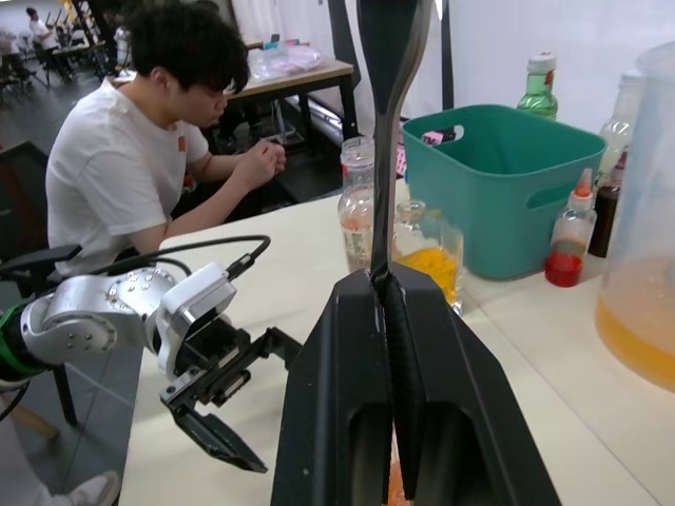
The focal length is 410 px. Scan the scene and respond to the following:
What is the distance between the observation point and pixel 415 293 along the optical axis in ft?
0.252

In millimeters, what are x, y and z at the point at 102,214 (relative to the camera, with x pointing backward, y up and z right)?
(-889, 73, -510)

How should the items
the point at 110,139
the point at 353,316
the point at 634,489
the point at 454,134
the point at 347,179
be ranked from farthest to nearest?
the point at 110,139 > the point at 454,134 > the point at 347,179 > the point at 634,489 > the point at 353,316

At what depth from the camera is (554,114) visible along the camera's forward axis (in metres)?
0.690

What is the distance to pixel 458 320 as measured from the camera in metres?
0.072

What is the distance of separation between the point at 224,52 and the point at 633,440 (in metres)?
0.921

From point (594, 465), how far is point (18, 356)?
469 millimetres

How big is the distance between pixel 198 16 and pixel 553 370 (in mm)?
880

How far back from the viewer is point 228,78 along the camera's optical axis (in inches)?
35.78

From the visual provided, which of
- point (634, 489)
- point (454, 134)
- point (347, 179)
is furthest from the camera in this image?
point (454, 134)

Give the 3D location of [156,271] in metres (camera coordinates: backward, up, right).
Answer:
(-0.350, -0.020, -0.154)

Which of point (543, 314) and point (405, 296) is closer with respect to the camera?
point (405, 296)

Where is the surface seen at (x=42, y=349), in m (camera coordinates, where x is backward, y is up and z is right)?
(-0.324, -0.080, -0.235)

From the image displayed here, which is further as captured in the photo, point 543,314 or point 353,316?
point 543,314

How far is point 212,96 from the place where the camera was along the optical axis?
93.4 centimetres

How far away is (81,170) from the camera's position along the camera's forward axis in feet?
2.866

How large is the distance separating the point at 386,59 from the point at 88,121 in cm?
97.5

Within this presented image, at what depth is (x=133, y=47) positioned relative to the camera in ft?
2.816

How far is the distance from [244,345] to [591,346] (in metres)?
0.354

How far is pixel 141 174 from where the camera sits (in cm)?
90.3

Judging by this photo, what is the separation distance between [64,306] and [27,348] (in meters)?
0.045

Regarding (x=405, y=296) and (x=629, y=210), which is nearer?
(x=405, y=296)

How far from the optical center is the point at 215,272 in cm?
28.7
